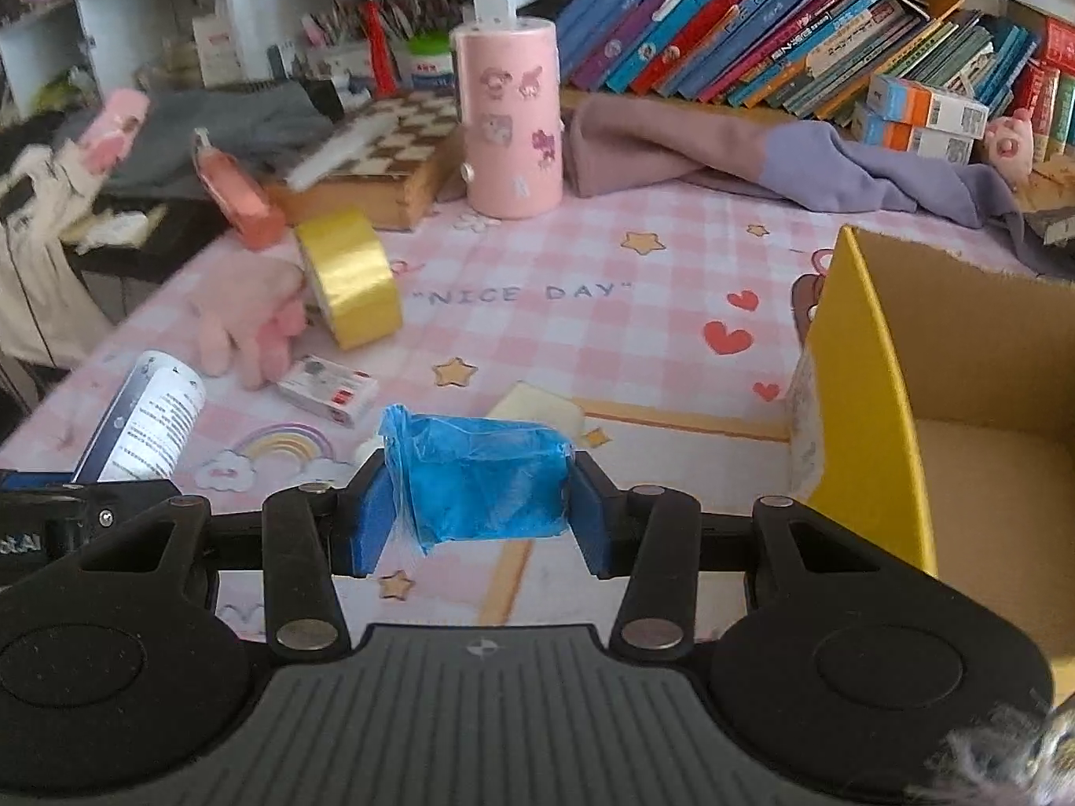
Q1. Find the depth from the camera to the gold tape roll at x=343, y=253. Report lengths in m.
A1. I'd estimate 0.337 meters.

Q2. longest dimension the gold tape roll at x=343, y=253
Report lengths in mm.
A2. About 83 millimeters, I think.

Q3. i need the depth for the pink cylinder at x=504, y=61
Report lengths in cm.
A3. It's 41.4 centimeters away.

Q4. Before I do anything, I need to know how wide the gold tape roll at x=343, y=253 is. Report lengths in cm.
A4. roughly 4.7 centimeters

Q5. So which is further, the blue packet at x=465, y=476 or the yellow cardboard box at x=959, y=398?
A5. I think the yellow cardboard box.

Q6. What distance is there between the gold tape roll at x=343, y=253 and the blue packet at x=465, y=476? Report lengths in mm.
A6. That's roughly 236 millimeters.

